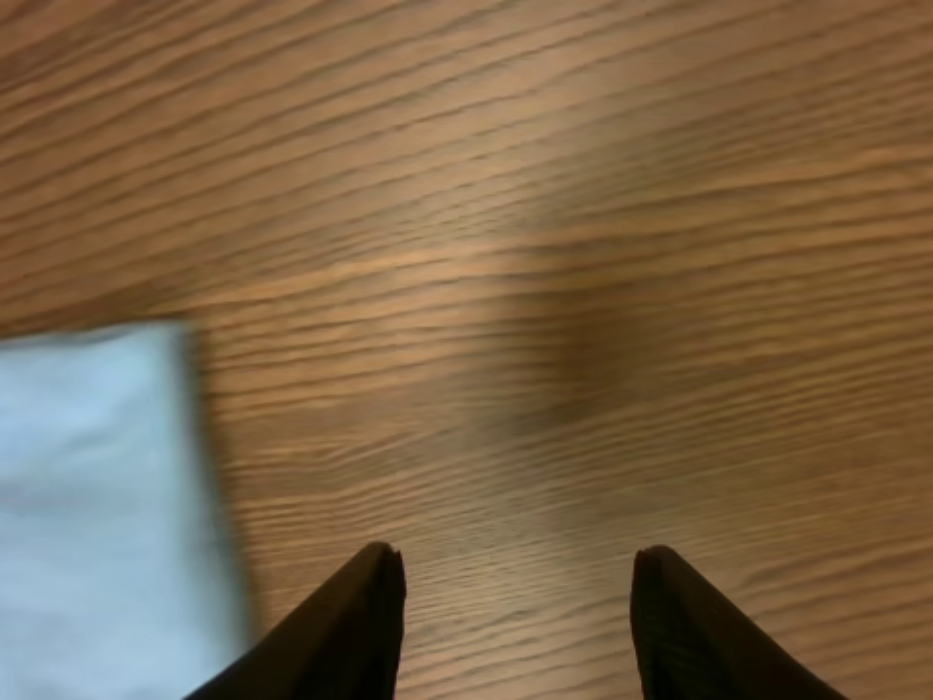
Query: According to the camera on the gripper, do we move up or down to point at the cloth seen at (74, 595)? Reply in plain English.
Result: In image space, the end effector points at the cloth seen at (74, 595) after moving down.
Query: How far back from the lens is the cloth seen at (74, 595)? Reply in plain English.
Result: The distance from the camera to the cloth seen at (74, 595) comes out to 11.2 inches.
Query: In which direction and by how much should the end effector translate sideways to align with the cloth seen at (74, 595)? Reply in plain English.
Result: Seen from the wrist camera, the cloth seen at (74, 595) is offset from the fingertips by 7.9 inches to the left.
